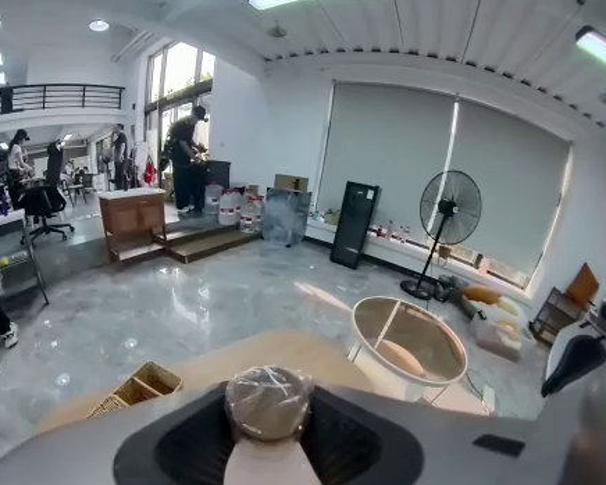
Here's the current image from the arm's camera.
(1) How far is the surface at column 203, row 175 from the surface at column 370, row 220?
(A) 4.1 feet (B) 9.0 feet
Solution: B
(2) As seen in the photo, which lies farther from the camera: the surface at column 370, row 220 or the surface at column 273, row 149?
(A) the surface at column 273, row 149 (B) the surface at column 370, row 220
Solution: A
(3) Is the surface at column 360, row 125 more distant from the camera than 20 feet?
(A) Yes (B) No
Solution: B
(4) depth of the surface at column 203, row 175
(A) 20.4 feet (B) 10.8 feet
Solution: B
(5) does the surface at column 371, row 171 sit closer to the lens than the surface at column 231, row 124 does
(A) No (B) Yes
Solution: B
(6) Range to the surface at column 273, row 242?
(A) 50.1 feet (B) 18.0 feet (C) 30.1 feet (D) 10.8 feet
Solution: D
